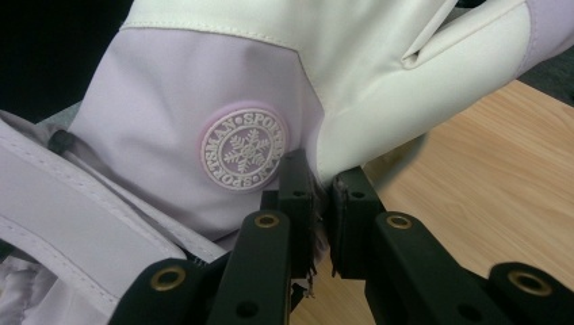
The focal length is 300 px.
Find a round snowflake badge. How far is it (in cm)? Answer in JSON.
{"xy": [245, 153], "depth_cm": 8.9}
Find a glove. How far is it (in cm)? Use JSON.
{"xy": [203, 102], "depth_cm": 7.9}
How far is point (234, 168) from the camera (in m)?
0.09
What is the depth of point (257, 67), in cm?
7.8
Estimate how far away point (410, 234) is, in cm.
6.6
